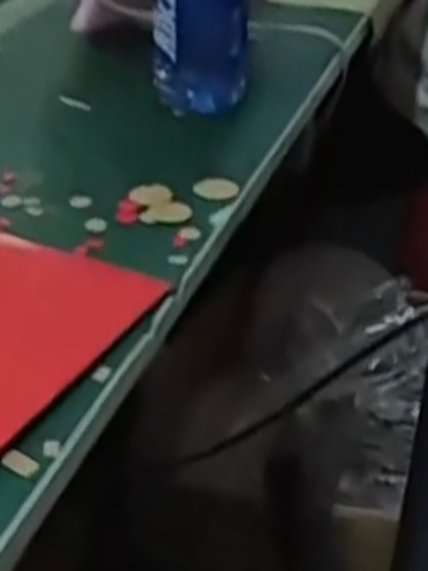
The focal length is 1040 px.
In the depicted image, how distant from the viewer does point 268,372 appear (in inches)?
44.02

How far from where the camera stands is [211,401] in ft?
3.604

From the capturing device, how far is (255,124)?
2.844 ft

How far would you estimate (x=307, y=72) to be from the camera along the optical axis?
0.909 metres

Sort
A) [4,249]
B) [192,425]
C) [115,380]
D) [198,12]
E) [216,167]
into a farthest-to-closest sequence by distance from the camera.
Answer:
[192,425]
[216,167]
[198,12]
[4,249]
[115,380]

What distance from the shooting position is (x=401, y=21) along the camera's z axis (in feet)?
5.076

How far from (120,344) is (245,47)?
1.221ft

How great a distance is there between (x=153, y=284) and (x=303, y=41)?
15.34 inches

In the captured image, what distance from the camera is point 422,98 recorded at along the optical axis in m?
1.300

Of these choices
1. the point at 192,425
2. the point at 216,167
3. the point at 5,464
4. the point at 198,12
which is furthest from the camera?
the point at 192,425

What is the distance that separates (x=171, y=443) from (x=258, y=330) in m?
0.162

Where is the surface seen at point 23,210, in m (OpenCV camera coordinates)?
(-0.125, -0.049, 0.686)

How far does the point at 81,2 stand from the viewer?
96.8 centimetres

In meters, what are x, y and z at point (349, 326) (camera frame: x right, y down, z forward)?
(0.146, 0.045, 1.123)

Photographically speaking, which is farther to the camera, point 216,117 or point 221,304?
point 221,304

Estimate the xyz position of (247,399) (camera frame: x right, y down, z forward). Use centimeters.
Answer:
(3.6, 12.3, 110.6)

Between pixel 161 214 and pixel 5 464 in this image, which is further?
pixel 161 214

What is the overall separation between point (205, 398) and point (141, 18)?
401mm

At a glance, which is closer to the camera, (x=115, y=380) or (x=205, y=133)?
(x=115, y=380)

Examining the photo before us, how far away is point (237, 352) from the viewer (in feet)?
3.678

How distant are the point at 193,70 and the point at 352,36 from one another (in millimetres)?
233

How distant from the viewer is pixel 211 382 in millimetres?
1107

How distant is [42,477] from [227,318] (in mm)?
674
